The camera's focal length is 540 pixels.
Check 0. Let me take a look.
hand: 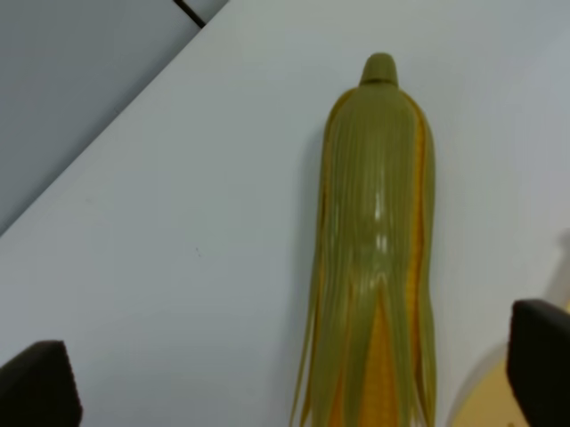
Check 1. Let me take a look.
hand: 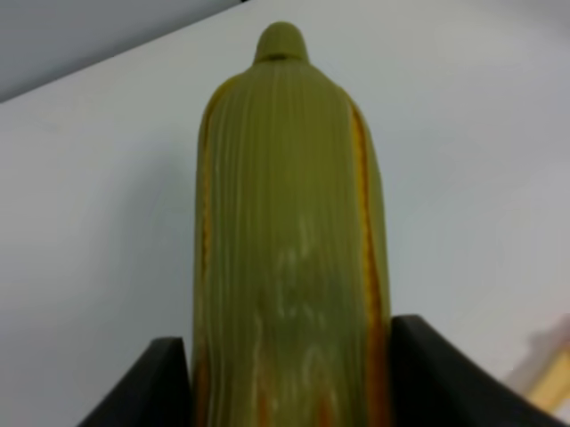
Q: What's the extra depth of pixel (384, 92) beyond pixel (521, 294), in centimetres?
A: 4.5
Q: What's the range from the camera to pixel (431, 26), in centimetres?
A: 27.4
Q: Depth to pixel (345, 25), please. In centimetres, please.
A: 28.3
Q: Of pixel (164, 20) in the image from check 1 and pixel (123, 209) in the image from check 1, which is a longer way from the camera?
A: pixel (164, 20) in the image from check 1
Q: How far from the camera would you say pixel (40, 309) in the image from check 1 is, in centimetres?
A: 24.6
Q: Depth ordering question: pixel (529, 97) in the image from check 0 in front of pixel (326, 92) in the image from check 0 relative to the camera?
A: yes
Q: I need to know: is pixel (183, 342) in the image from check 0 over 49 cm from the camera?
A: no
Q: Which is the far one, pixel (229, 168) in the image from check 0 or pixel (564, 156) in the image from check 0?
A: pixel (229, 168) in the image from check 0
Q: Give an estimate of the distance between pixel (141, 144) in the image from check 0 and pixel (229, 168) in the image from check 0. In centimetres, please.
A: 7.0
